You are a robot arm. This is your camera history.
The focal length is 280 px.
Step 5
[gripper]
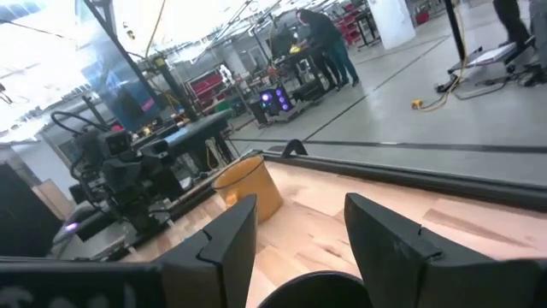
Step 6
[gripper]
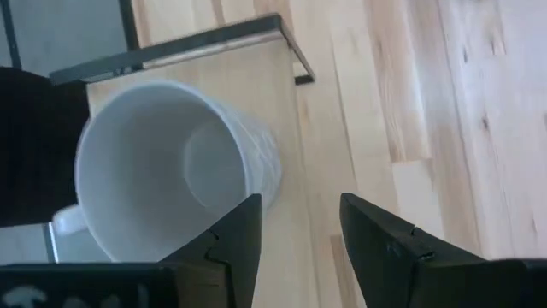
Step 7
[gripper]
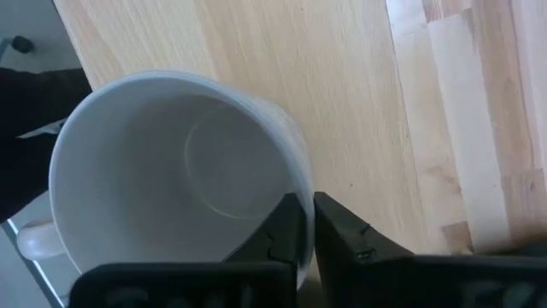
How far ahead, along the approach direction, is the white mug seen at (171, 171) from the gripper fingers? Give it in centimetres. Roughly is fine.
5
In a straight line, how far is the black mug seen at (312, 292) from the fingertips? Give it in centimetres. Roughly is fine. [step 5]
14
